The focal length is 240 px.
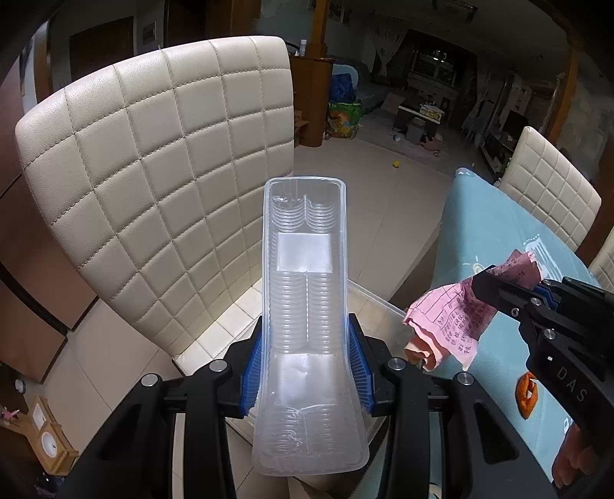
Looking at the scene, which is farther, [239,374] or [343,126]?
[343,126]

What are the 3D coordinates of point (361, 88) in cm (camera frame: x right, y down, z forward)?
(89.0, -284.5, 305.3)

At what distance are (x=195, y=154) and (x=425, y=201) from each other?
1854mm

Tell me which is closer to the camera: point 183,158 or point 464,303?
point 464,303

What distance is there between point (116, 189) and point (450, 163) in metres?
3.18

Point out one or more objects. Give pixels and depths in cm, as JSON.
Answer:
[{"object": "plastic tray", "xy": [305, 307], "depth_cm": 13.1}, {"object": "pink receipt", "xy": [453, 319], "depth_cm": 11.8}]

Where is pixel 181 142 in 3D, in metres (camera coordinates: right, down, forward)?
(-0.151, -0.142, 0.228)

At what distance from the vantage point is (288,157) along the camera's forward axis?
38.6 centimetres

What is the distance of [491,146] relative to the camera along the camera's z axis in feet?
8.98

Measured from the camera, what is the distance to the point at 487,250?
26.3 cm

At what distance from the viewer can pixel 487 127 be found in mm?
3149

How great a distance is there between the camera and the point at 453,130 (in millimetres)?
3729

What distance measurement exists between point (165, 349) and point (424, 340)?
44.9 centimetres

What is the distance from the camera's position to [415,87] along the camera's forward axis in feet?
13.47

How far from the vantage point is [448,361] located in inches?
6.79

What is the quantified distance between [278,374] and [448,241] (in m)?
0.32

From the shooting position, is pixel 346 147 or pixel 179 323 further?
pixel 346 147

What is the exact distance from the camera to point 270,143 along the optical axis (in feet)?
1.11
